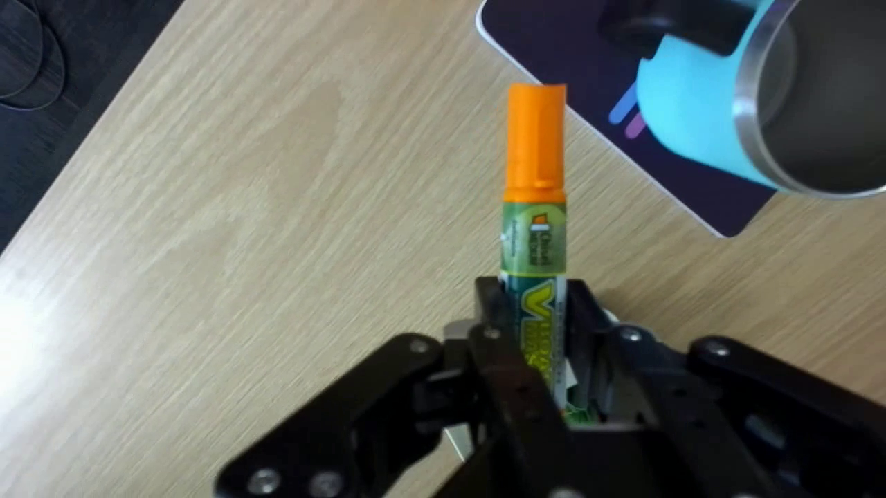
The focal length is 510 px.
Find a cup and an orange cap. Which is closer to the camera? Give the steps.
Cup: at (699, 104), depth ~ 22.5 cm
Orange cap: at (536, 142), depth ~ 15.1 cm
Comparison: 15.1 < 22.5
Answer: orange cap
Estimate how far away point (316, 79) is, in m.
0.294
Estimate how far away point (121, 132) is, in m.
0.299
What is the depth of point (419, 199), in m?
0.322
